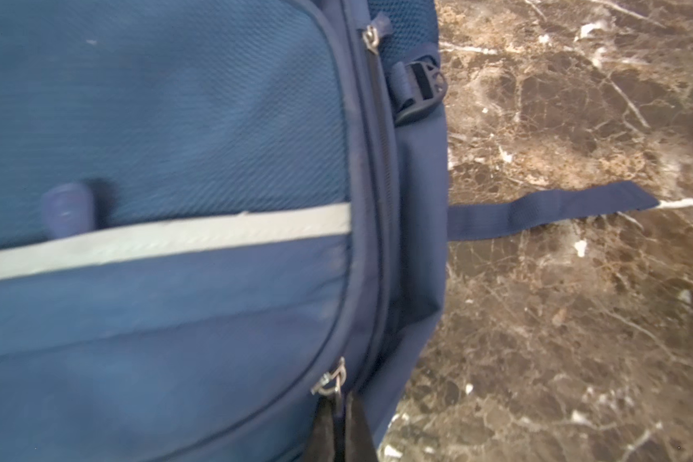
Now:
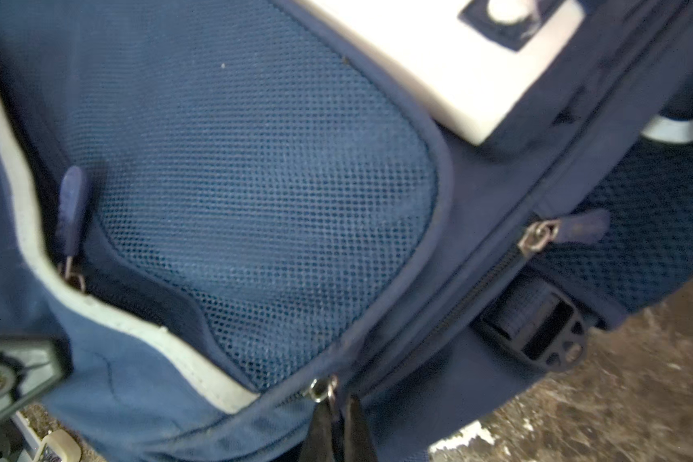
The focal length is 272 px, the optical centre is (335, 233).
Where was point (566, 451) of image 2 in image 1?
[416, 395]
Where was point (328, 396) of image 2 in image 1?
moved
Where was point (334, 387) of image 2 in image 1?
moved
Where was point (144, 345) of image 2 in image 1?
moved
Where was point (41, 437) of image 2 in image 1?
out of view
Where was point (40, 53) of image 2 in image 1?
out of view
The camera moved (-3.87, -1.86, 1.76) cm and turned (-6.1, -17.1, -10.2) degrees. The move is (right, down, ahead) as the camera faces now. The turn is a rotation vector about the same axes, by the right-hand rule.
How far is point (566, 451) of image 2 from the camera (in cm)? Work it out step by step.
Match in image 1: (416, 395)
Lens distortion: small, but non-square pixels can throw off triangulation
Depth ≈ 14.7 cm
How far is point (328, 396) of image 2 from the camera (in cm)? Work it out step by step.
Match in image 1: it moved, so can't triangulate
Depth ≈ 8.3 cm
